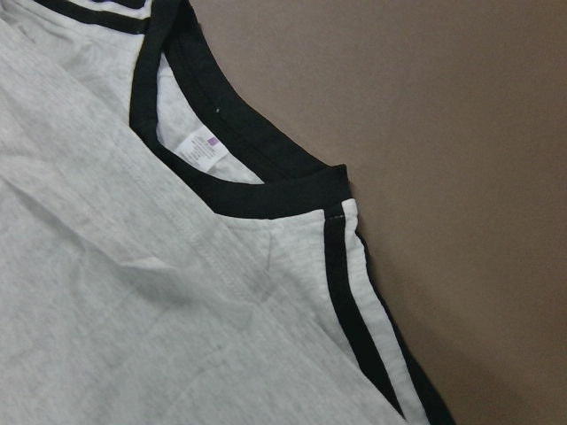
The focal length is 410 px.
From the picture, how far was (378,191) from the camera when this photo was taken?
221 millimetres

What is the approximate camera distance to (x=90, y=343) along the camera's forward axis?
0.24m

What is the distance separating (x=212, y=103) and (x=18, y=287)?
0.17m

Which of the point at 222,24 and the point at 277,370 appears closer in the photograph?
the point at 277,370

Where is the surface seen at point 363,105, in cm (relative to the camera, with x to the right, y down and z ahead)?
(4.5, -6.0, 23.4)

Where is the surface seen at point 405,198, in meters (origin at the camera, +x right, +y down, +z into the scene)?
(0.064, -0.007, 0.217)

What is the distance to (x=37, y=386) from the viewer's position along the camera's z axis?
23.9cm

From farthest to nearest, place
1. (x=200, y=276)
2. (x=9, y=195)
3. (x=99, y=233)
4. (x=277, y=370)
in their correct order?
(x=9, y=195) → (x=99, y=233) → (x=200, y=276) → (x=277, y=370)

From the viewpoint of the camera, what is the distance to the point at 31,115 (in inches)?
11.34

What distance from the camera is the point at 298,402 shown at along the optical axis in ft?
0.67

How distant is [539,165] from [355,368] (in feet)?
0.45

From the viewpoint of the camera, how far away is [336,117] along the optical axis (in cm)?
23.6

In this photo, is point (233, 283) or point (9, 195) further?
point (9, 195)

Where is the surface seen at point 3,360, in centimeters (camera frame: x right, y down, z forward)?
(-17.1, 9.2, 24.9)

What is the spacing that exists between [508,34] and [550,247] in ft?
0.39

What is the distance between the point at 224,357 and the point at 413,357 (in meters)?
0.10

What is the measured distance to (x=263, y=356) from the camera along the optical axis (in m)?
0.21

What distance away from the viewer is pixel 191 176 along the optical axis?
0.814 feet

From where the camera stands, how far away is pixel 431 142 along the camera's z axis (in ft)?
0.72

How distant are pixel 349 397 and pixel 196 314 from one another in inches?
3.60

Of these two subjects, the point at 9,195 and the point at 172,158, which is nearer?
the point at 172,158

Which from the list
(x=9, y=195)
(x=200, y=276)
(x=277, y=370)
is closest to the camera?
(x=277, y=370)

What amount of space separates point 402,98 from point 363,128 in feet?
0.09
